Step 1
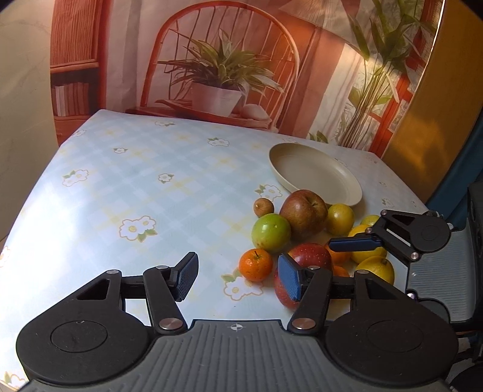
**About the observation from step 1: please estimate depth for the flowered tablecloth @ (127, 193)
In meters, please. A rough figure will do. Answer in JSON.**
{"estimate_m": 0.28}

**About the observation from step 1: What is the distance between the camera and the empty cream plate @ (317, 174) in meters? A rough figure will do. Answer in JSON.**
{"estimate_m": 0.43}

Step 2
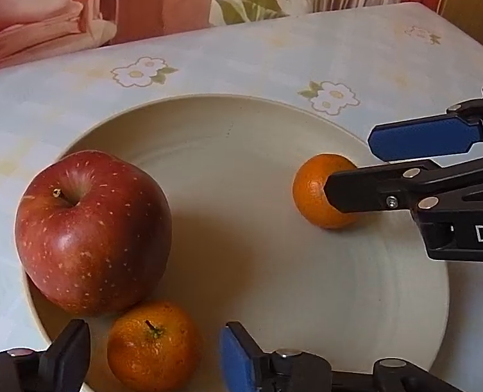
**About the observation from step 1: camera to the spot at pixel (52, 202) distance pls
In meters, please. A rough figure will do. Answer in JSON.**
{"estimate_m": 0.23}

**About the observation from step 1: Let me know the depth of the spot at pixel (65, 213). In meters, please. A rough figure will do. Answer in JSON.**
{"estimate_m": 0.23}

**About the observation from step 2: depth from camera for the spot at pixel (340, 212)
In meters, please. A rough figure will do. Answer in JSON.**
{"estimate_m": 0.23}

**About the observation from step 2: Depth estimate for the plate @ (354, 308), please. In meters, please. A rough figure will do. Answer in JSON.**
{"estimate_m": 0.22}

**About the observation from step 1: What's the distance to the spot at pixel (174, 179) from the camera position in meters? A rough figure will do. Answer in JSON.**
{"estimate_m": 0.33}

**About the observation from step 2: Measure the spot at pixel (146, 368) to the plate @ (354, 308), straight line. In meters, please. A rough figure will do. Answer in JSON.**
{"estimate_m": 0.11}

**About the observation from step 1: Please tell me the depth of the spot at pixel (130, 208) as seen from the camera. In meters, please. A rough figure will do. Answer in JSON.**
{"estimate_m": 0.27}

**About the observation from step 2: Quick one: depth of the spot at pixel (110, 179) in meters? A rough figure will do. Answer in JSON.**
{"estimate_m": 0.17}

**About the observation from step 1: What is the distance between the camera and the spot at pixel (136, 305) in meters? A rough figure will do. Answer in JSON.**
{"estimate_m": 0.18}

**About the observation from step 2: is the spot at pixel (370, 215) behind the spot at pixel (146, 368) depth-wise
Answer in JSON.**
{"estimate": true}

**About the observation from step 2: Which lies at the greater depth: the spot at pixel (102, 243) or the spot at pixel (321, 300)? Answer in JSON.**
{"estimate": "spot at pixel (321, 300)"}

